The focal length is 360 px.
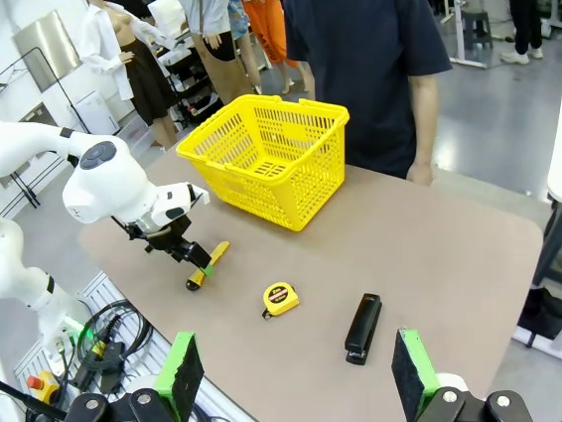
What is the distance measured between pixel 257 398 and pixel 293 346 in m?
0.113

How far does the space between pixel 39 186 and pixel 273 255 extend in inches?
154.31

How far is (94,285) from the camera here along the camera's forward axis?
1.093 meters

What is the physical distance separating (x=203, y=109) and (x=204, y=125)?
8.540 ft

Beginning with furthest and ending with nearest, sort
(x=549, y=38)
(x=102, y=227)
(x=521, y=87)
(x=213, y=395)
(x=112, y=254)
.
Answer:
(x=549, y=38) > (x=521, y=87) > (x=102, y=227) > (x=112, y=254) > (x=213, y=395)

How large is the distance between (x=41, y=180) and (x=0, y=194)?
534mm

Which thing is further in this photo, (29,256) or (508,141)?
(29,256)

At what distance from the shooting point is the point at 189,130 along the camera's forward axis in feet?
11.056

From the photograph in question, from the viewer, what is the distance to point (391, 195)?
0.784 m

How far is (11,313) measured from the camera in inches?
90.10

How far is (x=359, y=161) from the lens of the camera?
1011mm

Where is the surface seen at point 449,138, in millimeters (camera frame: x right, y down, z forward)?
(1155, -511, 2276)

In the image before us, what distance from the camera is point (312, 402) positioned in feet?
1.703

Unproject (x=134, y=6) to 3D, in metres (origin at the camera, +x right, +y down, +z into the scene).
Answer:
(-1.368, -1.914, 2.801)

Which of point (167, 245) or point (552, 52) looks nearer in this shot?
point (167, 245)

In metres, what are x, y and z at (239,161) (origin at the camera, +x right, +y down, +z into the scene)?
(-0.112, -0.134, 0.968)

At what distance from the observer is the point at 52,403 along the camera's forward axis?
30.00 inches

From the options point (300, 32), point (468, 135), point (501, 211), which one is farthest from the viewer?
point (468, 135)

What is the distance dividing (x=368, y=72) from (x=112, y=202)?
0.629m

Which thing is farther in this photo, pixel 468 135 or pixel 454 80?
pixel 454 80

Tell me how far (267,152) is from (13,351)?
8.013 feet

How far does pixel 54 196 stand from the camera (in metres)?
3.336

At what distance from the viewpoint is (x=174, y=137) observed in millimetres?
2807
